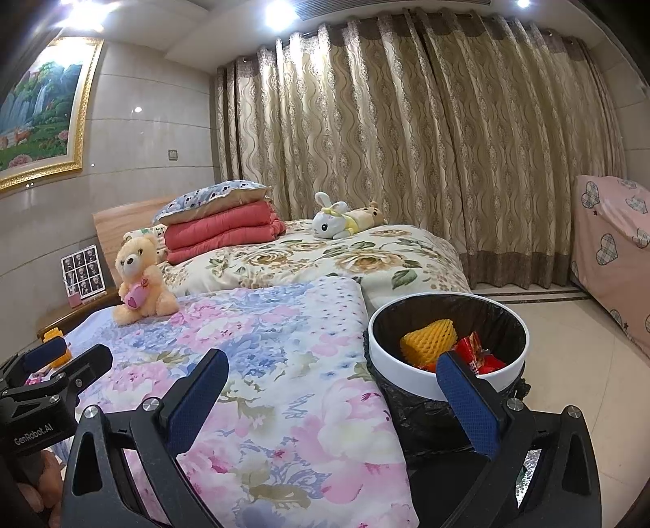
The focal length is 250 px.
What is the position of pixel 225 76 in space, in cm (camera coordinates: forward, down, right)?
(161.2, -190.4, -98.7)

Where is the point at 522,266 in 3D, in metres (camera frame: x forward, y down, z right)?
(1.382, -0.089, 1.345)

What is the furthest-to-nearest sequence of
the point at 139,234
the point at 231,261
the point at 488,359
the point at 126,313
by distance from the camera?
the point at 139,234, the point at 231,261, the point at 126,313, the point at 488,359

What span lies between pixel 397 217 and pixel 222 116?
5.729 feet

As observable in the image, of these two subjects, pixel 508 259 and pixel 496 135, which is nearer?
pixel 496 135

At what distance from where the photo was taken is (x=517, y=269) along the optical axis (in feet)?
4.668

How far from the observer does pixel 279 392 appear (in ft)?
0.817

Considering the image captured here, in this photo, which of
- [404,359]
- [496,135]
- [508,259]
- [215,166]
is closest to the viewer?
[404,359]

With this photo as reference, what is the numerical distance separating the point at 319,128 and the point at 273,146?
376 mm

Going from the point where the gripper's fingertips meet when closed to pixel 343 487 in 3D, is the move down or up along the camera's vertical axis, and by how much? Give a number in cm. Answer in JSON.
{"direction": "down", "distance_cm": 11.5}

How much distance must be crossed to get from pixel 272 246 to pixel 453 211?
119.0 centimetres

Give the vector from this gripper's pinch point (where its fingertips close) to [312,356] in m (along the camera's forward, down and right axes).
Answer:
(0.182, 0.063, -0.025)

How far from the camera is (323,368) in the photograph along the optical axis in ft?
0.928

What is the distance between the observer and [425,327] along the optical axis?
338 mm

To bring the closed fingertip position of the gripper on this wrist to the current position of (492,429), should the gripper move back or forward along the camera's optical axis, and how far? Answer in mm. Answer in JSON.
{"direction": "back", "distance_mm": 73}

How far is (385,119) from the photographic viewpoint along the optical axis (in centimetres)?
142.0

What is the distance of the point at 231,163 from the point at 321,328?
199.0 cm

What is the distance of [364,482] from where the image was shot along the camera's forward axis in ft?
0.448

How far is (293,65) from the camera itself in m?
1.428

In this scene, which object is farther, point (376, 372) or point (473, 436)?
point (376, 372)

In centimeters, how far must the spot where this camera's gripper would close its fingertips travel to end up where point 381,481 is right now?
11.7

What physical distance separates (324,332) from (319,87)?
1.878 meters

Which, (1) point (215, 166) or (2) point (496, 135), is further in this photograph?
(1) point (215, 166)

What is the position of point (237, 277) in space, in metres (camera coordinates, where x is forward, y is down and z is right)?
(0.733, -0.005, -0.287)

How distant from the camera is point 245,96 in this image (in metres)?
1.621

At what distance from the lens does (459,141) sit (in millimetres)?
1287

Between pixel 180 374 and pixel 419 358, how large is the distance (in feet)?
1.083
